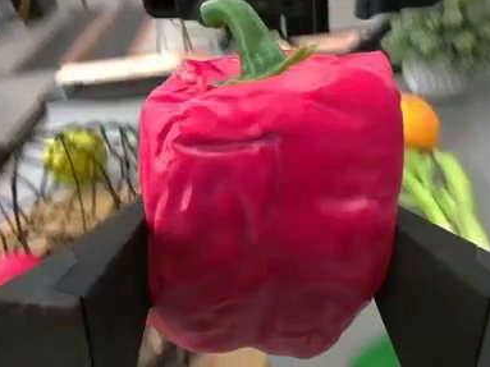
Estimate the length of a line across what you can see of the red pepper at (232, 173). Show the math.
Actual size: about 5.4 cm
Edge pixels: (139, 167), (400, 186)
Apparent size = sqrt((400 - 139)^2 + (186 - 167)^2) = 262 px
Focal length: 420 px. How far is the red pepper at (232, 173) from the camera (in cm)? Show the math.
Distance = focal length * actual size / apparent size = 420 * 5.4 / 262 = 8.7 cm
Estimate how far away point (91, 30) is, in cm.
344.3
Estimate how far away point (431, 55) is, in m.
0.49
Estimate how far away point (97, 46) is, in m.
3.13
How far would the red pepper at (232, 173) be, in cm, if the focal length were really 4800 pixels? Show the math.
Distance = focal length * actual size / apparent size = 4800 * 5.4 / 262 = 98.9 cm
